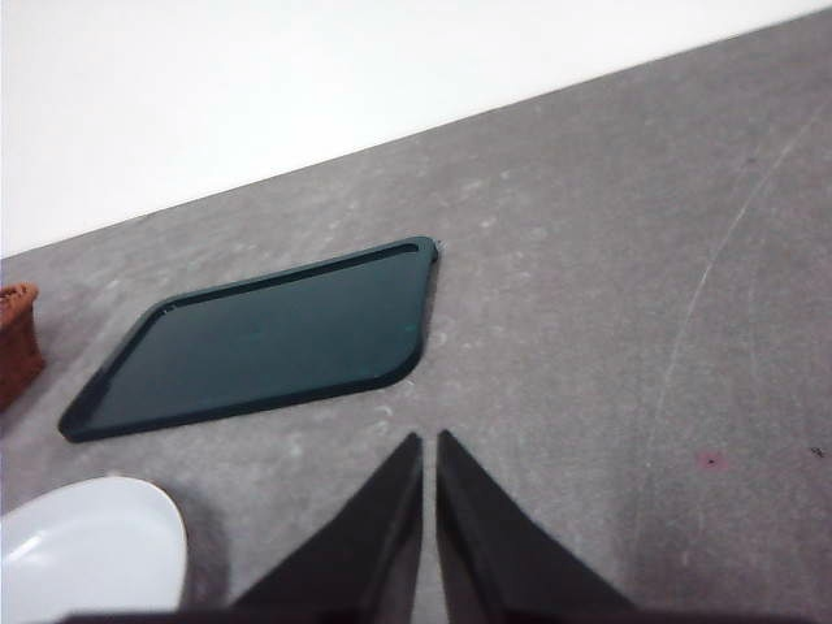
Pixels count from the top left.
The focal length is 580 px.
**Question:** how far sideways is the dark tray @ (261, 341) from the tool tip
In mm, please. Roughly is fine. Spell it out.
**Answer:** left by one hundred eighteen millimetres

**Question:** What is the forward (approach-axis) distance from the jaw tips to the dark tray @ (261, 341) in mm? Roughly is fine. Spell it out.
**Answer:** two hundred seventy-eight millimetres

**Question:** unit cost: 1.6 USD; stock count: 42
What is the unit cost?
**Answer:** 1.6 USD

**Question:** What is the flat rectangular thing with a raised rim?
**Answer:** It is a tray.

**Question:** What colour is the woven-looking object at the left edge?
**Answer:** It is reddish-brown.

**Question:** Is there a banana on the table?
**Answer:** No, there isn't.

